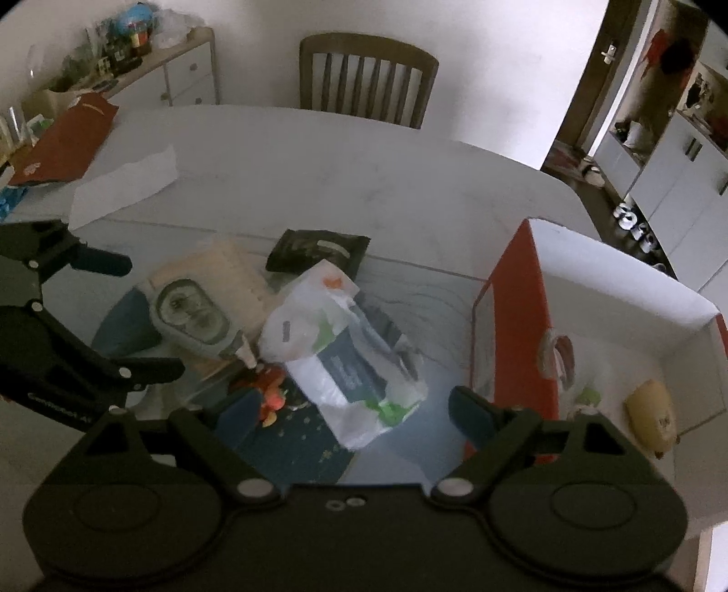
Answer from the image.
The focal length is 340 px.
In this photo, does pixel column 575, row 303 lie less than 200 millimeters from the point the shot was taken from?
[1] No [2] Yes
1
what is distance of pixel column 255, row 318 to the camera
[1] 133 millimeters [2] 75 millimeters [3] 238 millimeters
3
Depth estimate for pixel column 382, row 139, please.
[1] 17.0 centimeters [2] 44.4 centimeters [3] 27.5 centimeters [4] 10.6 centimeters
2
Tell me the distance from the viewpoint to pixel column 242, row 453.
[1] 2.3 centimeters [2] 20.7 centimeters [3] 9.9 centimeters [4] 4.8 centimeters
2
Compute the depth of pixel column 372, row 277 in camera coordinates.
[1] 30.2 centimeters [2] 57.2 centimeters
1
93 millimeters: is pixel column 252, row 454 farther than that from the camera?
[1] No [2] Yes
2
